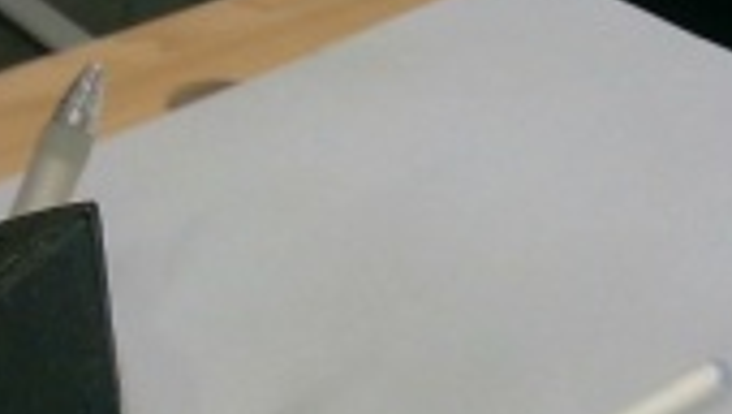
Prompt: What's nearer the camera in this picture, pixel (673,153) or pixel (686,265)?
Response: Pixel (673,153) and pixel (686,265) differ in depth, and the closer of them is pixel (686,265).

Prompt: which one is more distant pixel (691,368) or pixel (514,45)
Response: Between pixel (691,368) and pixel (514,45), the one lying at greater depth is pixel (514,45).

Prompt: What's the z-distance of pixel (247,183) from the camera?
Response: From the lens, pixel (247,183) is about 390 millimeters away.

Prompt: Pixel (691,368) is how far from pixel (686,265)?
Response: A string stretched from pixel (686,265) to pixel (691,368) would measure 59 millimeters.

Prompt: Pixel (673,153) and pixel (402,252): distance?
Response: The distance from pixel (673,153) to pixel (402,252) is 161 millimeters.

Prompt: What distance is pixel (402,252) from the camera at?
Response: The depth of pixel (402,252) is 366 millimeters.

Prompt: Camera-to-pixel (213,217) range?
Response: The depth of pixel (213,217) is 372 millimeters.

